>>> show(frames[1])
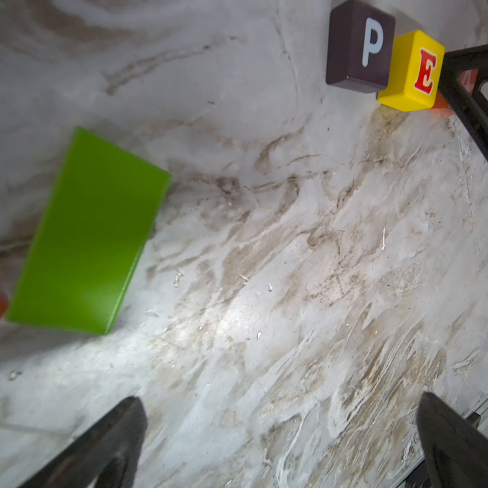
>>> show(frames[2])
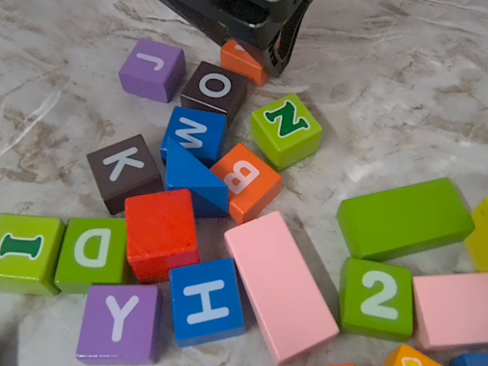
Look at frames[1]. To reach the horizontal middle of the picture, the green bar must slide right.
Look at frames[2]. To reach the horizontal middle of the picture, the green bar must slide left.
